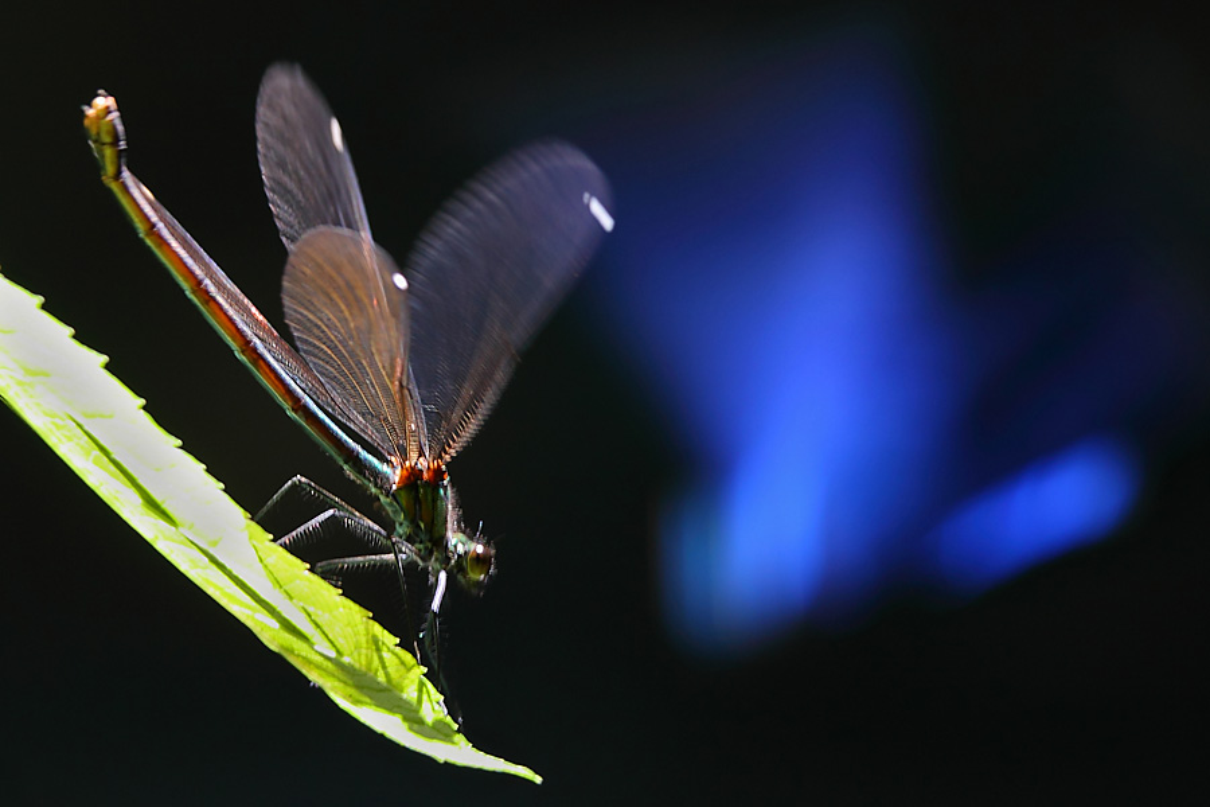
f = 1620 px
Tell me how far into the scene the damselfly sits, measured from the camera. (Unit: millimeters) 116
